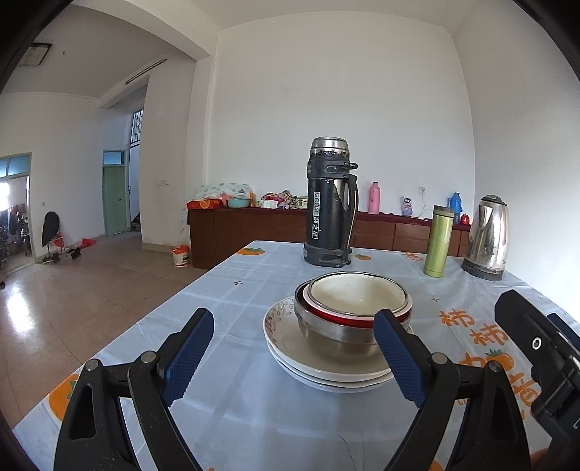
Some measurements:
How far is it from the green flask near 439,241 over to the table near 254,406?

Best guess: 54.4 cm.

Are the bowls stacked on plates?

Yes, they are.

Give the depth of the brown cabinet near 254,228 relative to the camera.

Close to 243.4 cm.

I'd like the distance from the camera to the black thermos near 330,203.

Looks like 53.2 cm.

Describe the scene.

A table with a light, fruit-patterned cover holds stacked bowls and plates along with several flasks and a jug. Behind it, a long brown cabinet with assorted items on top stands against a white wall. To the left, a tiled floor leads toward doorways in a high-ceilinged room.

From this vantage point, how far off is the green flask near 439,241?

Somewhere near 48.4 cm.

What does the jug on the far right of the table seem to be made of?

It seems to be made of shiny metal, likely stainless steel.

